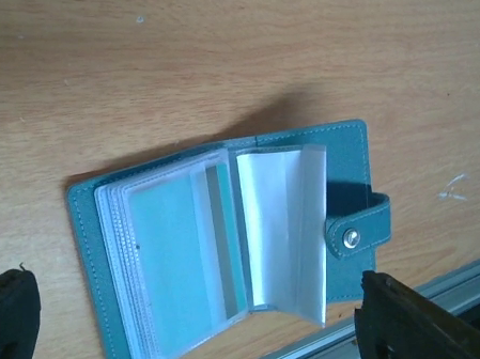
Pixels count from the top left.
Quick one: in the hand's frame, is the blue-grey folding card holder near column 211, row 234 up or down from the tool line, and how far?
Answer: Down 5.7 centimetres
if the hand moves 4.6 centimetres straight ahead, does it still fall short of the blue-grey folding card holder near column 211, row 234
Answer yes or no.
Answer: Yes
